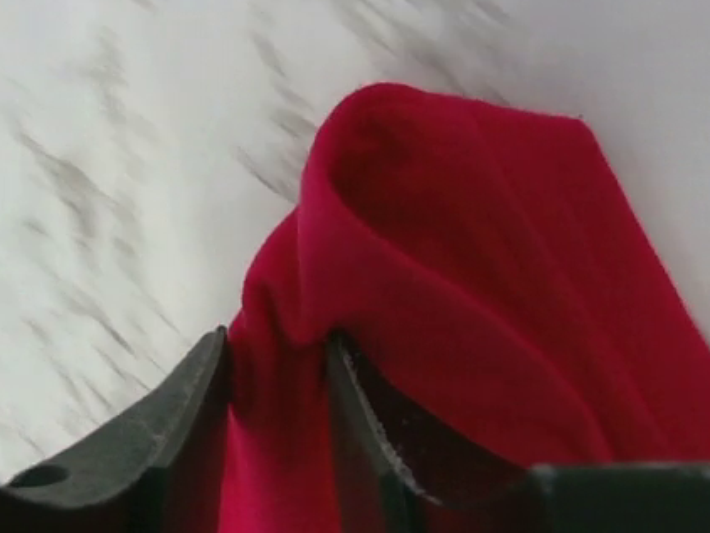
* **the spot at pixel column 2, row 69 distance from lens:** 183 millimetres
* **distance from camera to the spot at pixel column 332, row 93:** 144 millimetres
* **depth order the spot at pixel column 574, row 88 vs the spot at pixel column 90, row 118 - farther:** the spot at pixel column 90, row 118
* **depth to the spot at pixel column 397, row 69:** 138 millimetres
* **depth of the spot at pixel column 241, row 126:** 155 millimetres
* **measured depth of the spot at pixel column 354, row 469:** 92 millimetres
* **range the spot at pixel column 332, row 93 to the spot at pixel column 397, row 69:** 16 millimetres
